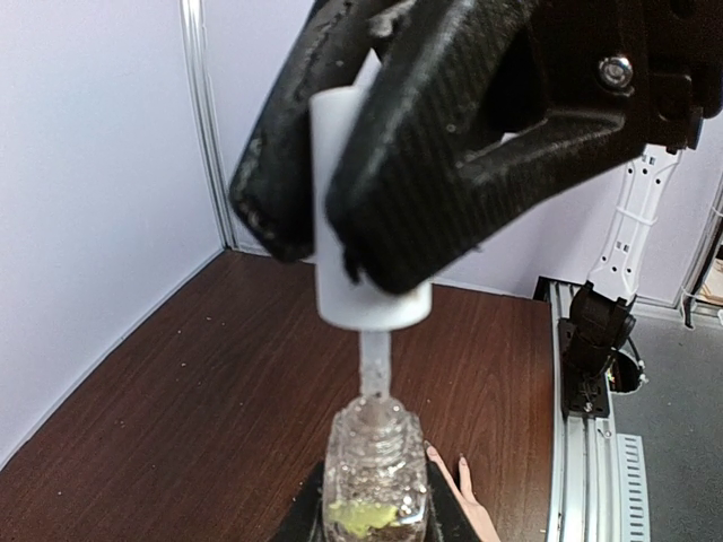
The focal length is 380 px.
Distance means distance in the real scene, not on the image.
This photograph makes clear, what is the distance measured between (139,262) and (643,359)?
0.906 m

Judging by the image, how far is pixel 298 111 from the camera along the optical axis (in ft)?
0.155

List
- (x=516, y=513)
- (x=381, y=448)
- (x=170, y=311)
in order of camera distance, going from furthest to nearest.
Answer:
1. (x=170, y=311)
2. (x=516, y=513)
3. (x=381, y=448)

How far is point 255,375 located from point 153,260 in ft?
1.144

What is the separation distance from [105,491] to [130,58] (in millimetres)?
694

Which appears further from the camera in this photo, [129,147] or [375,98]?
[129,147]

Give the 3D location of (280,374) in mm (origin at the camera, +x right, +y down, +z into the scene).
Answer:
(-130, 132, 525)

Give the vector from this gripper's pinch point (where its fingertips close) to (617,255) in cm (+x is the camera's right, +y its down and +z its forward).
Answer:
(28.2, -8.3, 28.1)

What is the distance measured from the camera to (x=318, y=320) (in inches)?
24.61

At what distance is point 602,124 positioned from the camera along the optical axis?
0.059 metres

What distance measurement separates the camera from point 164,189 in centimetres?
66.5

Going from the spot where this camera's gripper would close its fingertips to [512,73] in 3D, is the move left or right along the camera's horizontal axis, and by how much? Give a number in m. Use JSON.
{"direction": "right", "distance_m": 0.029}

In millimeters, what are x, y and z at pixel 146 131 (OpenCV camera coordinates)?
(-424, -284, 593)

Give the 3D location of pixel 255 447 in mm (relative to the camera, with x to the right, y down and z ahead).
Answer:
(-142, 204, 424)

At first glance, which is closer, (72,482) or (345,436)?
(345,436)

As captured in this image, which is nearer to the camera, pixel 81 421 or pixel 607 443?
pixel 607 443

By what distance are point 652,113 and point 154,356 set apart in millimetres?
667

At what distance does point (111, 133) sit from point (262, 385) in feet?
1.646

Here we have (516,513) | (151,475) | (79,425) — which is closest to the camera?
(516,513)

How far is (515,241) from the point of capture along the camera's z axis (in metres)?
0.664

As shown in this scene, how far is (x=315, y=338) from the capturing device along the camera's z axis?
587 mm

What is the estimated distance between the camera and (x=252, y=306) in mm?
661

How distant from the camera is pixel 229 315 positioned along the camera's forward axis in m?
0.641

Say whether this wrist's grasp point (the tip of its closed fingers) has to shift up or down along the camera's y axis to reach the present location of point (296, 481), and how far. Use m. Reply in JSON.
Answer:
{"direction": "down", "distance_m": 0.173}

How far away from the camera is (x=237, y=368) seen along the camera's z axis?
536 mm

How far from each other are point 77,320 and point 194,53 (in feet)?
1.862

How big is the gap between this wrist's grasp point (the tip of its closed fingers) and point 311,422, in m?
0.392
